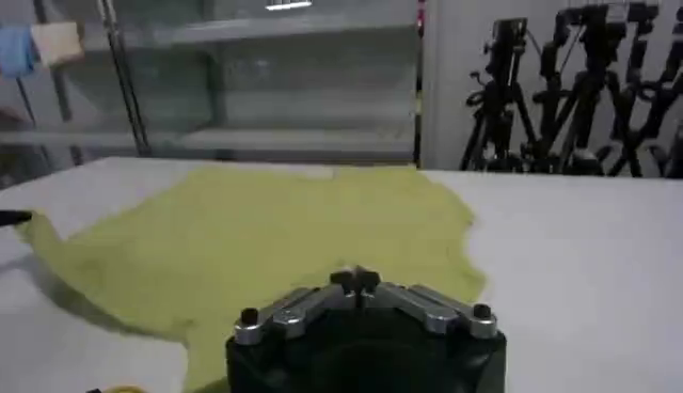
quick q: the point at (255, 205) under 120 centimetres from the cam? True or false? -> true
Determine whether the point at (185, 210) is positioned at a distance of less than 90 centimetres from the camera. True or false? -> true
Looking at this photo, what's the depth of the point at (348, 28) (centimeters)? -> Its depth is about 101.5 centimetres.
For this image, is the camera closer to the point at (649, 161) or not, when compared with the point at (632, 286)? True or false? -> false
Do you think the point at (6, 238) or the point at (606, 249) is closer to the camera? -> The point at (606, 249), I think.
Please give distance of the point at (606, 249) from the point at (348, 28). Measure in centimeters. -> They're about 88.9 centimetres apart.
